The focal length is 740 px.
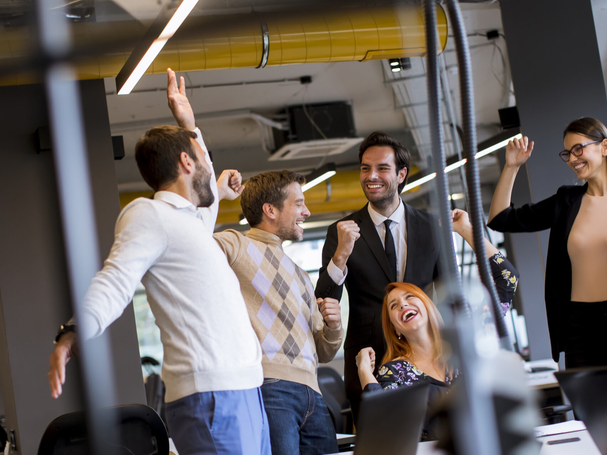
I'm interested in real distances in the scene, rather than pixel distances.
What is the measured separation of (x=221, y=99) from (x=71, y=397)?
407 centimetres

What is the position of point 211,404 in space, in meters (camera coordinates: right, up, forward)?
(-0.22, -0.42, 1.77)

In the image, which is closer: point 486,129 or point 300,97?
point 300,97

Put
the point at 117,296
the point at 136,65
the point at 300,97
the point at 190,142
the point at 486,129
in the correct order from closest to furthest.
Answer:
the point at 117,296, the point at 190,142, the point at 136,65, the point at 300,97, the point at 486,129

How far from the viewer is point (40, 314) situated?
475 cm

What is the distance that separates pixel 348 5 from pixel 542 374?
4134mm

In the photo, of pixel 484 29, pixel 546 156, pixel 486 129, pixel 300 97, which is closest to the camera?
pixel 546 156

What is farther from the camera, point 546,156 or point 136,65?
point 546,156

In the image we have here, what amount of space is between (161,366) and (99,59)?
1.17 m

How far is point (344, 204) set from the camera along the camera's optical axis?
35.2 feet

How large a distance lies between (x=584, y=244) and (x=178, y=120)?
1562 mm

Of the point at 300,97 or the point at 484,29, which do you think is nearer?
the point at 484,29

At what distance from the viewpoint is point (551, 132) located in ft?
15.3

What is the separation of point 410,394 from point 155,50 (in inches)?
109

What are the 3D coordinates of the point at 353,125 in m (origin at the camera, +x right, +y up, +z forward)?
(0.55, 1.12, 8.29)

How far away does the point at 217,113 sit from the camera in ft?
26.3

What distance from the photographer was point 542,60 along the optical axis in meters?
4.73

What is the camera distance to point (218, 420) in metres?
1.76

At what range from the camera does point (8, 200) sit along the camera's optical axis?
4755 mm

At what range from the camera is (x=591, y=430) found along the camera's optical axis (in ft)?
4.82

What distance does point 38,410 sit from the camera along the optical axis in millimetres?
4685

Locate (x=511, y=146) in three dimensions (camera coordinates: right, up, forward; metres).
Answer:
(0.74, 0.29, 2.70)

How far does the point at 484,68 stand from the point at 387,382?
5578 mm
